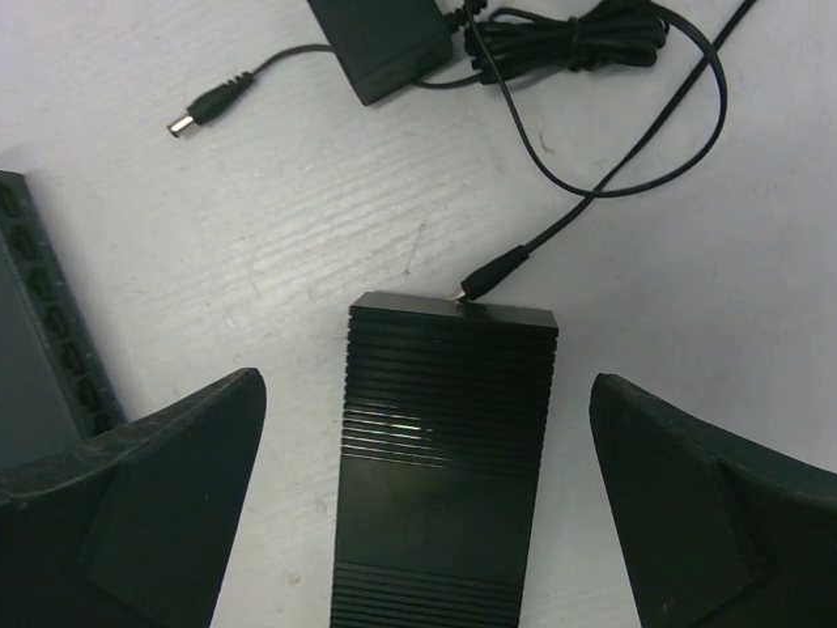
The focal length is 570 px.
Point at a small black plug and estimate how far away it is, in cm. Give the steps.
Location: (212, 104)
Edges: (170, 132), (256, 75)
Size in the image = √((256 - 170)² + (132 - 75)²) = 103 px
Real size ≈ 3.7 cm
Depth = focal length · real size / size in the image = 570 · 3.7 / 103 = 20.5 cm
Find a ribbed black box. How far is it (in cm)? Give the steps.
Location: (447, 360)
Edges: (341, 459), (537, 472)
Size in the image = √((537 - 341)² + (472 - 459)²) = 196 px
Real size ≈ 6.4 cm
Depth = focal length · real size / size in the image = 570 · 6.4 / 196 = 18.6 cm
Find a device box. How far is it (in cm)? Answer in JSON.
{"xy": [0, 398], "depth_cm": 20.0}
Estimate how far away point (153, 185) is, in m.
0.211
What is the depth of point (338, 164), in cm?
20.4
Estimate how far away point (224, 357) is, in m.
0.217
